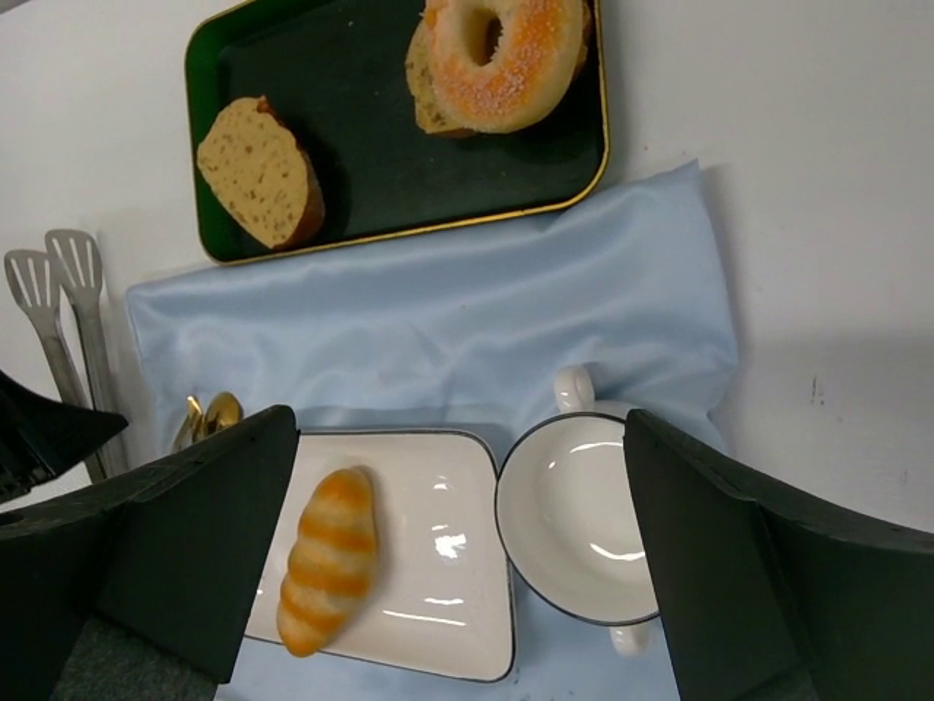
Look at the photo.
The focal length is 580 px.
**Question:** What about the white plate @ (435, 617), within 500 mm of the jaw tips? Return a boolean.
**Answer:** true

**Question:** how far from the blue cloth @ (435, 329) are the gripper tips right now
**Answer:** approximately 216 mm

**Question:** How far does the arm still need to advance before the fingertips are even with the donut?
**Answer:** approximately 193 mm

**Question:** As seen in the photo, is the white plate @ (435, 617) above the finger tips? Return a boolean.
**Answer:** false

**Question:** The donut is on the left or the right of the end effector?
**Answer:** right

